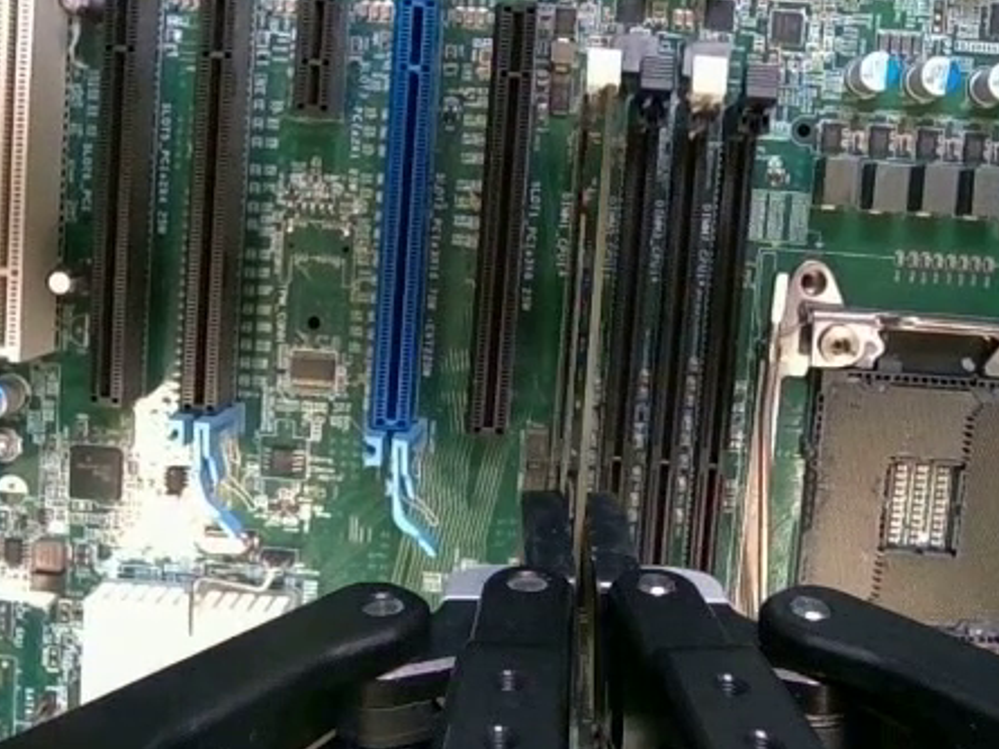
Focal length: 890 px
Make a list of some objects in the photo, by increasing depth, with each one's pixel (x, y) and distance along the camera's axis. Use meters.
black PCIe slot: [646, 118], 0.177 m
black PCIe slot: [509, 136], 0.184 m
black PCIe slot: [687, 194], 0.186 m
black PCIe slot: [723, 325], 0.188 m

